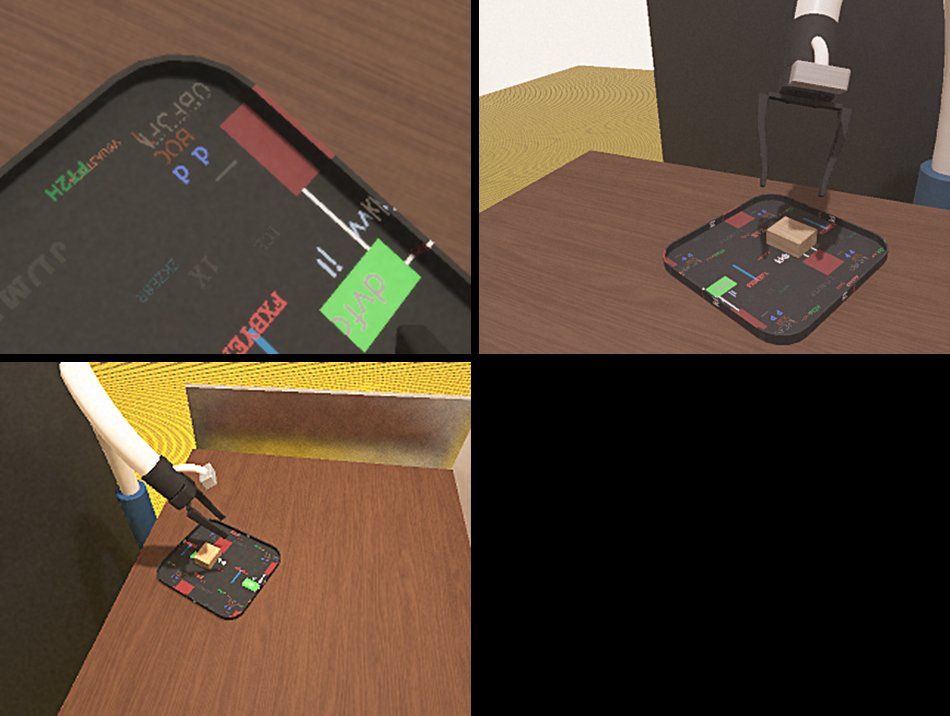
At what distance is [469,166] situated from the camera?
0.933ft

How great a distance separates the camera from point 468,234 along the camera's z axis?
0.894 ft

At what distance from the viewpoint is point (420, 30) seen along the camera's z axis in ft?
1.00

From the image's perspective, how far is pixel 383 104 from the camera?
0.29 m
